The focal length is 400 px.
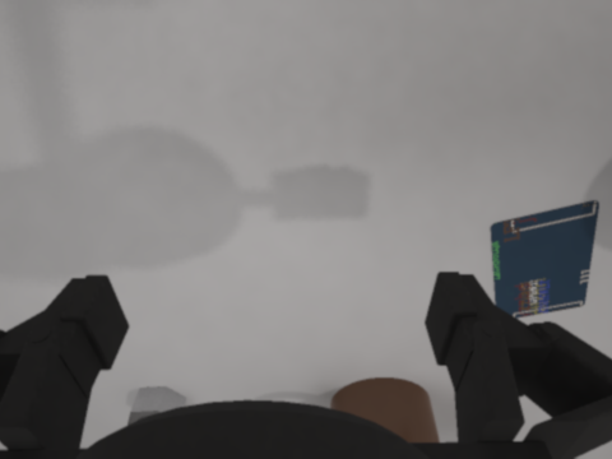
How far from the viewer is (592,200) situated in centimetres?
20.2

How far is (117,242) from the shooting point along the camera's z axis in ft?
0.754

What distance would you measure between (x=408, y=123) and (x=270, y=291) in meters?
0.132

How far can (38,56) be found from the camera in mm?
167

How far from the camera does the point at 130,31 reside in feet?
0.524

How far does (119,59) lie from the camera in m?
0.167

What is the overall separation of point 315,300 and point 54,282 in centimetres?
16.4

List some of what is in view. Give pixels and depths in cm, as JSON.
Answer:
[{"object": "card", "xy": [543, 259], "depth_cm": 22.7}, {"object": "nut", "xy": [154, 402], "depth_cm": 31.4}]

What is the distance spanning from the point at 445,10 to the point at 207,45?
0.094 m

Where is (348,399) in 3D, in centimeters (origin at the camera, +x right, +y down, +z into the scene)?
(3.3, 13.2, 30.7)

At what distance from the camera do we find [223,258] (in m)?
0.235

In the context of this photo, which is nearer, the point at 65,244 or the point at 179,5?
the point at 179,5

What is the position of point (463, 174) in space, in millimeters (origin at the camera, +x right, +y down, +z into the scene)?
(78, -27, 195)

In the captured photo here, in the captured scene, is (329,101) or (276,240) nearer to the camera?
(329,101)

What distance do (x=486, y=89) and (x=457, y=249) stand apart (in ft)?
0.299

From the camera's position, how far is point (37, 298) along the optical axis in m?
0.262

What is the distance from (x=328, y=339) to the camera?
0.281m
